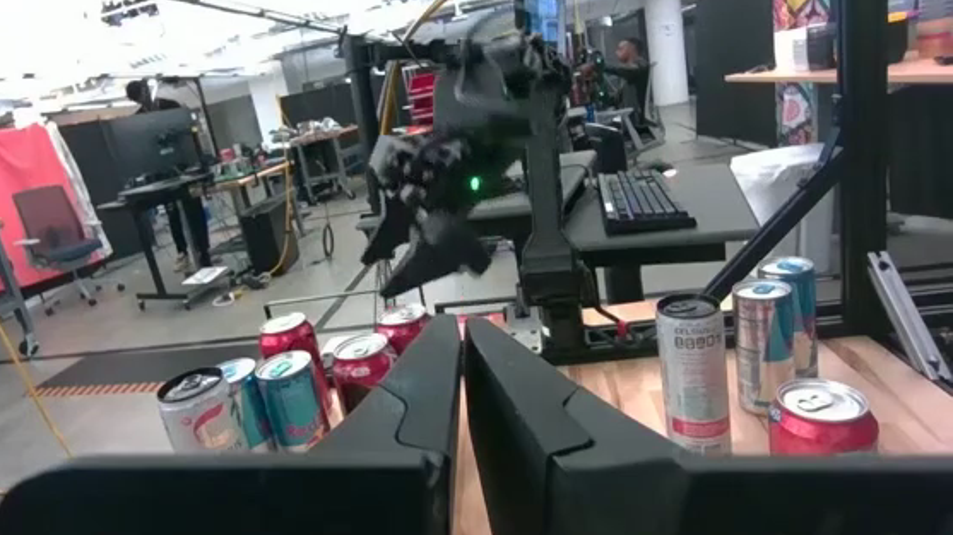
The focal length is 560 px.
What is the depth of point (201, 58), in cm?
536.4
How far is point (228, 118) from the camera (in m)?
5.419
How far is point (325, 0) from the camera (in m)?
5.182
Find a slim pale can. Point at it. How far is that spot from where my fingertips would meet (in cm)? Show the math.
Where the fingertips would meet: pixel (461, 339), depth ~ 11.0 cm
Slim pale can: pixel (693, 368), depth ~ 50.1 cm
Ahead = object depth - fingertip depth = 50.1 - 11.0 = 39.1 cm
Right of the fingertips ~ 24.8 cm
Down from the fingertips ~ 9.5 cm
Total distance = sqrt(ahead**2 + right**2 + down**2) = sqrt(39.1**2 + 24.8**2 + 9.5**2) = 47.3 cm
